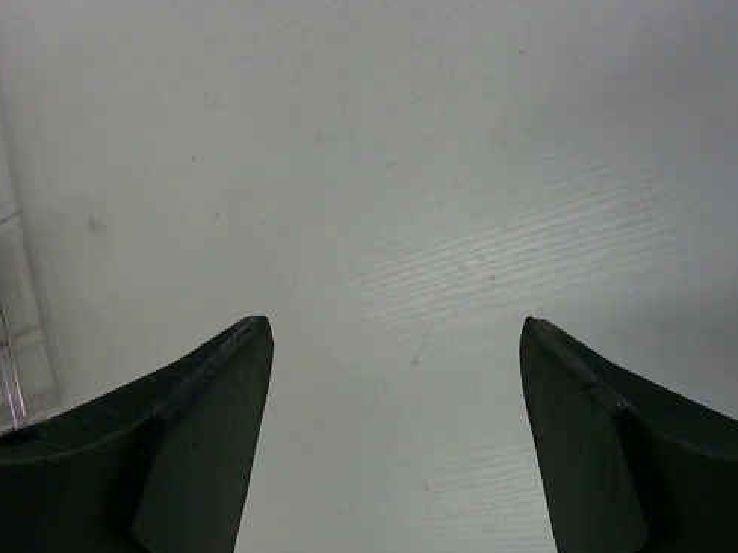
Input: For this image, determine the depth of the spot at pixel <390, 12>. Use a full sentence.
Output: The distance between the lens and the spot at pixel <390, 12> is 325 mm.
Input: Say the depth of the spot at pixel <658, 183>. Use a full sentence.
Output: The estimated depth of the spot at pixel <658, 183> from the camera is 263 mm.
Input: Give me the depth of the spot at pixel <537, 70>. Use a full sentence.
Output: The z-distance from the camera to the spot at pixel <537, 70> is 288 mm.
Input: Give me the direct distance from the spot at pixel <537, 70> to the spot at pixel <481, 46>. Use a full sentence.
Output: In the real scene, the spot at pixel <537, 70> and the spot at pixel <481, 46> are separated by 33 mm, point to point.
